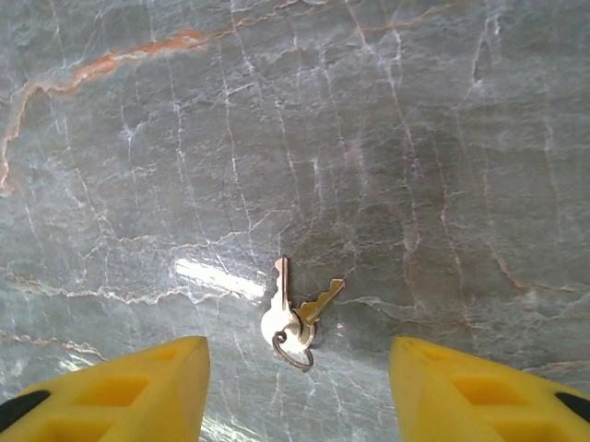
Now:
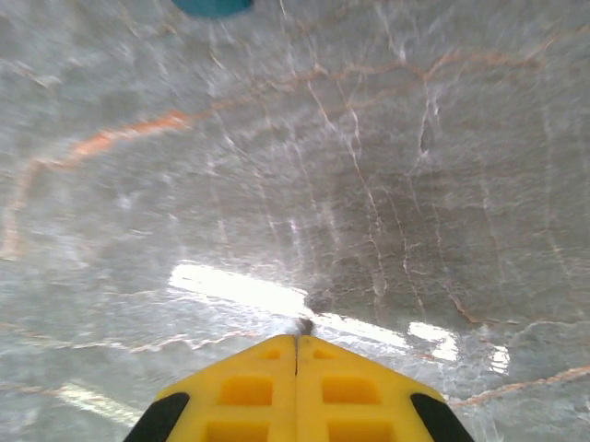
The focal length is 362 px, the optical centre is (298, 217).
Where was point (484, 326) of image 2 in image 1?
[532, 292]
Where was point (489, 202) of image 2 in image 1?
[553, 143]
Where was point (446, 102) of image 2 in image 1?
[510, 20]
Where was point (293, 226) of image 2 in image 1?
[316, 167]
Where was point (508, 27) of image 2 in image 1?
out of view
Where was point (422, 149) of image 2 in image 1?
[475, 78]
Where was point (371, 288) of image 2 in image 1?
[400, 242]
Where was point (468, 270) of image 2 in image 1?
[519, 225]
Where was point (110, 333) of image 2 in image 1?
[104, 282]
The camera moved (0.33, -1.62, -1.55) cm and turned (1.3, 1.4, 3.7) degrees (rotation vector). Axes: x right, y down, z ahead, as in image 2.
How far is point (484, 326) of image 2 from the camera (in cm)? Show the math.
Same point in image 1: (532, 292)
Lens distortion: small
Corrected for the turn = (532, 292) rotated by (-1.3, -1.4, -3.7) degrees = (525, 285)
Disparity in x = 525 − 484 = 41 px
Pixels from centre = 525 − 298 = 227 px
Depth = (focal length × move right − pixels from centre × move ahead) ÷ disparity = (362 × 0.33 − 227 × (-1.55)) ÷ 41 = (119.46 − (-351.85)) ÷ 41 = 471.31 ÷ 41 = 11.5 cm
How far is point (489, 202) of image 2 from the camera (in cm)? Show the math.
Same point in image 1: (553, 143)
Lens distortion: small
Corrected for the turn = (553, 143) rotated by (-1.3, -1.4, -3.7) degrees = (534, 137)
Disparity in y = 137 − 202 = -65 px
Pixels from centre = 137 − 217 = -80 px
Depth = (focal length × move down − pixels from centre × move ahead) ÷ disparity = (362 × (-1.62) − (-80) × (-1.55)) ÷ (-65) = (-586.44 − 124) ÷ (-65) = -710.44 ÷ (-65) = 10.9 cm
